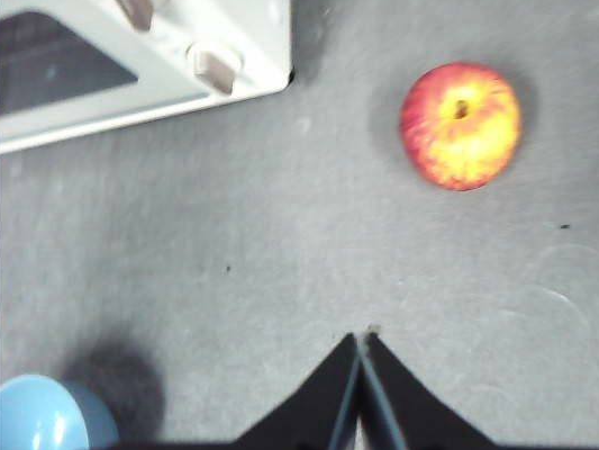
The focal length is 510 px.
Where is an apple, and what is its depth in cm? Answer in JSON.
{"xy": [461, 126], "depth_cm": 29.8}
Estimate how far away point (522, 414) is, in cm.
31.0
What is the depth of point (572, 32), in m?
0.355
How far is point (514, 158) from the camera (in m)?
0.348
